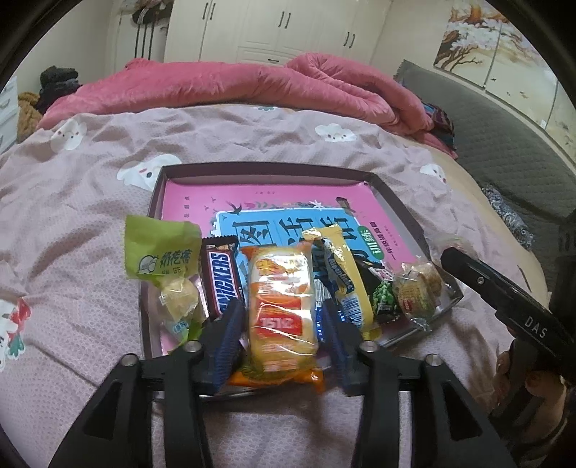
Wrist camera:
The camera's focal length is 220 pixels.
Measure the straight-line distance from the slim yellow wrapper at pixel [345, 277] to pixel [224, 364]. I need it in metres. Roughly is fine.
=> around 0.12 metres
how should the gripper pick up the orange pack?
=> Gently, with a light squeeze.
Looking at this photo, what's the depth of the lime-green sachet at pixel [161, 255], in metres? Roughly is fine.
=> around 0.12 metres
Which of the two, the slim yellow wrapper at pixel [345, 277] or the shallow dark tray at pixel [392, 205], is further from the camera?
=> the shallow dark tray
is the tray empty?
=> No, it holds several packets.
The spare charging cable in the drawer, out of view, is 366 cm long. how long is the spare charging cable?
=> The spare charging cable is 366 cm long.
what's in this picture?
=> A dark-rimmed tray of colourful small packets sits on a pale patterned cloth, with black gripper parts in the foreground.
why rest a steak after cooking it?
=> So it keeps more of its juices.
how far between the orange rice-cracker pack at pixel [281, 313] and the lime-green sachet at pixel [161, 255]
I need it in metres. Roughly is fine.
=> around 0.08 metres
